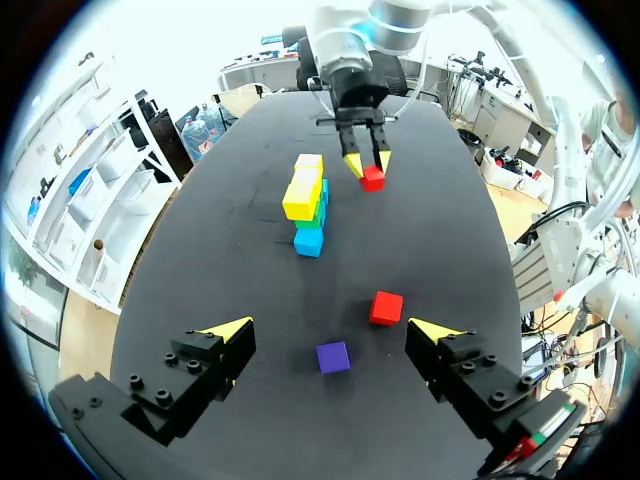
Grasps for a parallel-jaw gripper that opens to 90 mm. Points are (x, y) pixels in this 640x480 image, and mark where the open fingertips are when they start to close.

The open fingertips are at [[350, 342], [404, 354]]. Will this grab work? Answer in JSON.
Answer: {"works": false, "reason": "misses"}

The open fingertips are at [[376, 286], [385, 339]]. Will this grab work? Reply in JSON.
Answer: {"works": true}

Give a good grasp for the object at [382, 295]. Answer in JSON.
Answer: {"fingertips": [[362, 307], [404, 315]]}

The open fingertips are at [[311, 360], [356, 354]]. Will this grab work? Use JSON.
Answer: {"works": true}

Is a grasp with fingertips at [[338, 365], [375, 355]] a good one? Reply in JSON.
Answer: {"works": false, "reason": "finger_hits_object"}

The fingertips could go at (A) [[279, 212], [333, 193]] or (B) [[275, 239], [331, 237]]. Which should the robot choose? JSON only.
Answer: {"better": "A", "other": "misses"}

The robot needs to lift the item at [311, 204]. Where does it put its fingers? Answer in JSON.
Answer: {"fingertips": [[281, 197], [334, 203]]}

